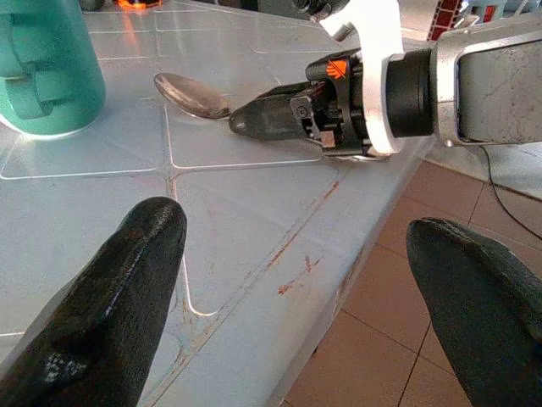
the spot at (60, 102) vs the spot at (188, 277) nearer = the spot at (188, 277)
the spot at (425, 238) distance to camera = 92 mm
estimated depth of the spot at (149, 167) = 221 mm
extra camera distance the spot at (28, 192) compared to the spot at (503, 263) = 133 mm
